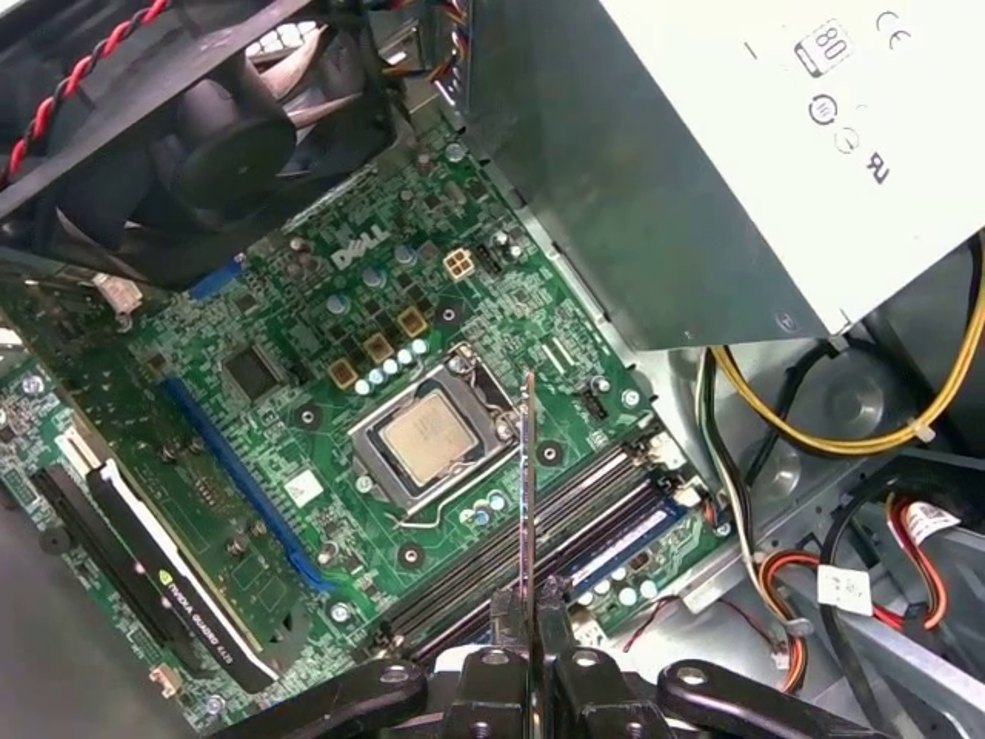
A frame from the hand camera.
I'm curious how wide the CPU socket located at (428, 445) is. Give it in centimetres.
6.8

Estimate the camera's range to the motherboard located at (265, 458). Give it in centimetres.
26.3

